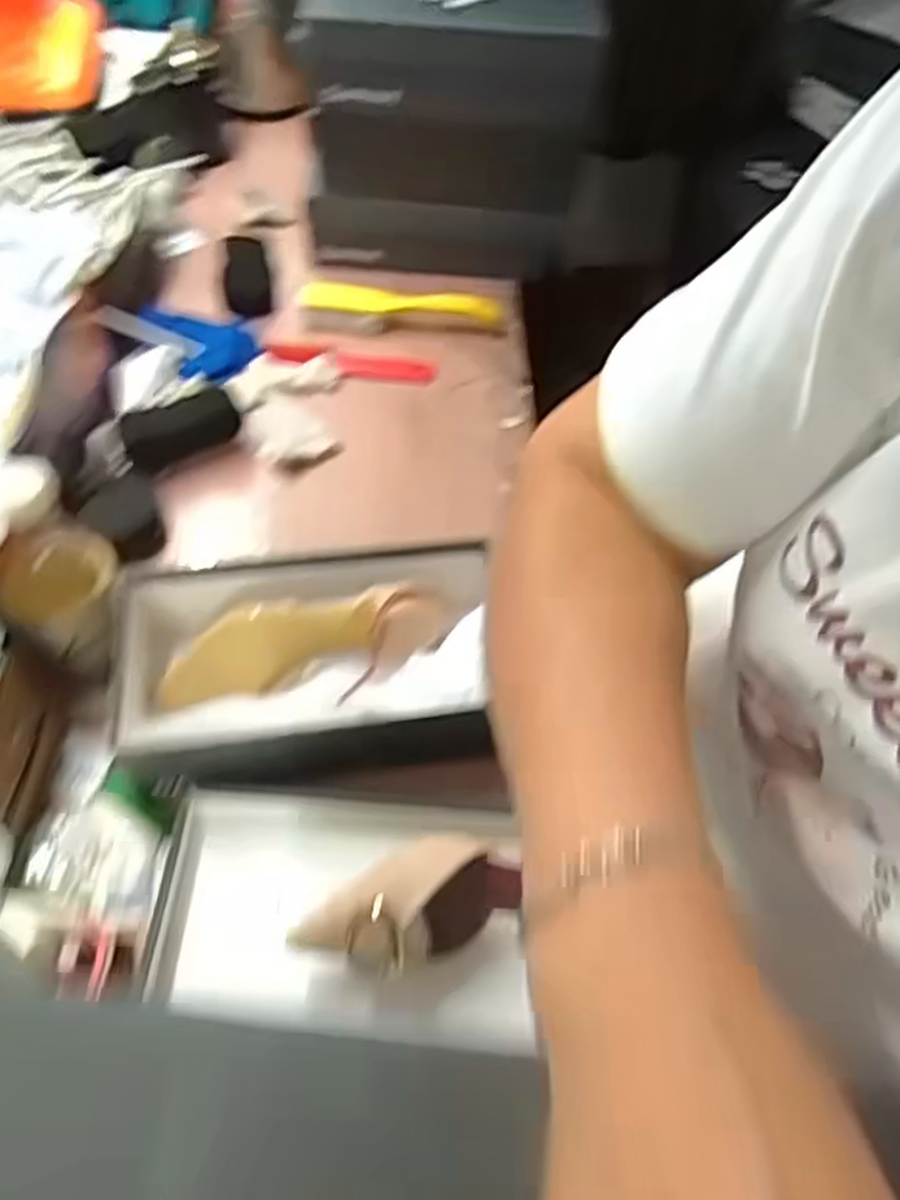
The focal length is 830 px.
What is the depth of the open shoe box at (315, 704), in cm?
65.8
